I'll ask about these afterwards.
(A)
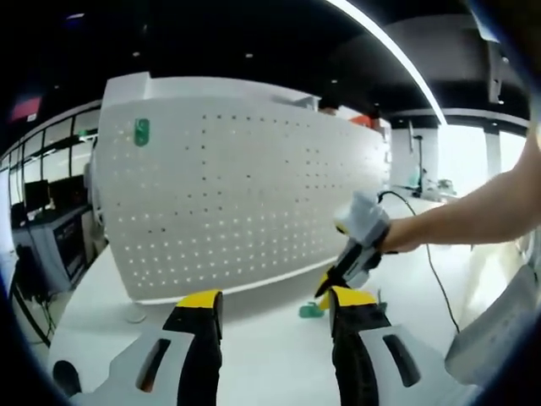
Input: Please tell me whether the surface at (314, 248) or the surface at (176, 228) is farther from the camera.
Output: the surface at (314, 248)
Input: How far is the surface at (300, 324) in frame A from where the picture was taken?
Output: 25.0 centimeters
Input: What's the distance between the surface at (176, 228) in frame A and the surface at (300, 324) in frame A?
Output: 26.0 centimeters
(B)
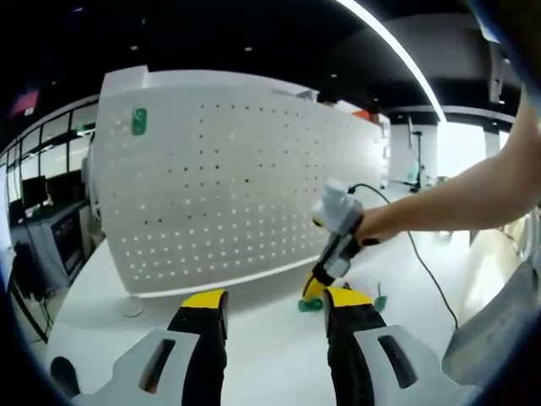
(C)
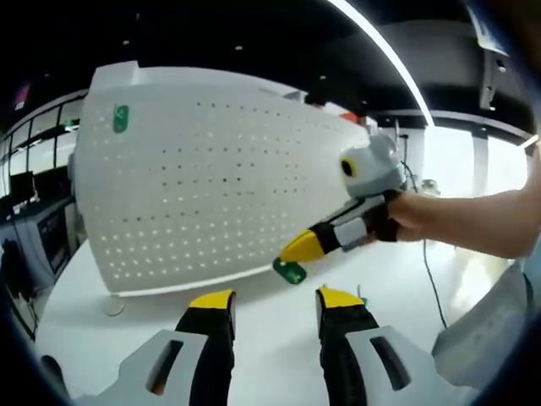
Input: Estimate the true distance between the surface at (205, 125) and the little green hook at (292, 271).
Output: 25.0 centimeters
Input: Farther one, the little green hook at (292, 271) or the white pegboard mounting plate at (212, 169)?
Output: the white pegboard mounting plate
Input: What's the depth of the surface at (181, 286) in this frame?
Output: 29.2 centimeters
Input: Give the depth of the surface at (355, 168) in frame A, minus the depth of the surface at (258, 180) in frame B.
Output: 11.6 centimeters
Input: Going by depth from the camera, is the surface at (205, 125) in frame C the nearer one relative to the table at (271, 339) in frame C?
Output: no
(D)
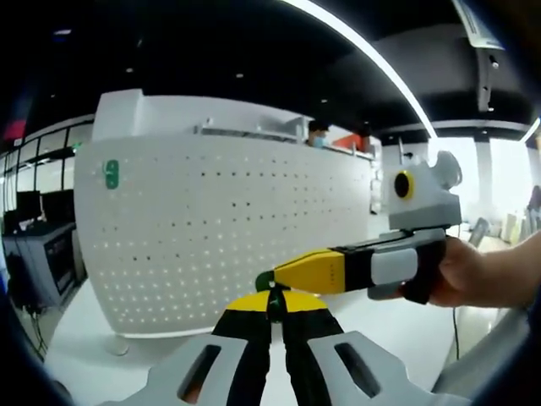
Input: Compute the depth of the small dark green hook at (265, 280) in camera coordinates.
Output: 11.8 centimeters
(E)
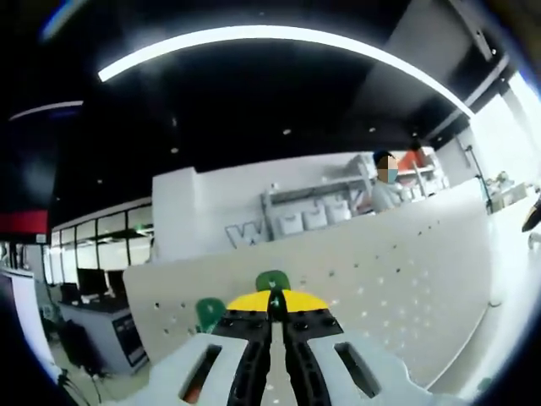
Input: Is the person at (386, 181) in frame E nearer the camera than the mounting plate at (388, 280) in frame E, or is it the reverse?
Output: the mounting plate
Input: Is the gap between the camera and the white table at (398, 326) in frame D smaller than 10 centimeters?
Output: no
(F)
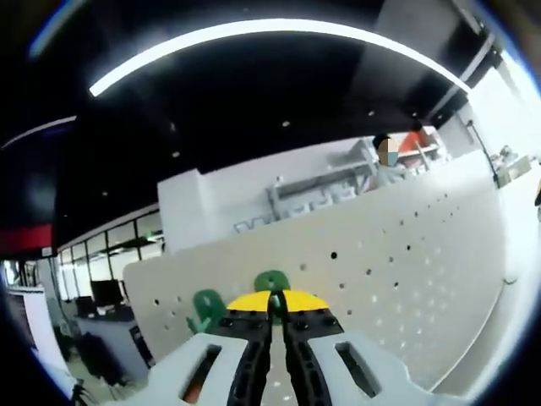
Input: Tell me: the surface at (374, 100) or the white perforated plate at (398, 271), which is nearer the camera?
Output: the white perforated plate at (398, 271)
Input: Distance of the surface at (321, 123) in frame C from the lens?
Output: 38.2 centimeters
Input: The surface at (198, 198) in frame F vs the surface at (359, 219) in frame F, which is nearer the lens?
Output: the surface at (359, 219) in frame F
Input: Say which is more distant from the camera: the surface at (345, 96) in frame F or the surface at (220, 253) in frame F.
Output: the surface at (345, 96) in frame F
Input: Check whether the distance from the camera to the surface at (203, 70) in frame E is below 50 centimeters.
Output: no
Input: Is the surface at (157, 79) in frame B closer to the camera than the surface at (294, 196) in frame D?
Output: no
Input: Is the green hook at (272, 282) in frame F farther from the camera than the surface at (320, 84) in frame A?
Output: no
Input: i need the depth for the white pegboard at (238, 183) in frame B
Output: 29.8 centimeters
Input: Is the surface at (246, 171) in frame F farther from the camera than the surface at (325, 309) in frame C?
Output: yes
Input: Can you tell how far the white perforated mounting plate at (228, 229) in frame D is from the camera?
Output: 29.6 centimeters
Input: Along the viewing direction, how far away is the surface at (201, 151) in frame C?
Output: 26.3 centimeters
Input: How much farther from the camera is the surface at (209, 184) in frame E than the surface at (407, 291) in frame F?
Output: 255.8 centimeters
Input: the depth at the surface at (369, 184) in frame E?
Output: 235.9 centimeters
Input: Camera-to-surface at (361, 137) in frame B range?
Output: 42.1 centimeters
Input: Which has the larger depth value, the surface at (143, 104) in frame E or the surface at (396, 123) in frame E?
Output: the surface at (396, 123) in frame E
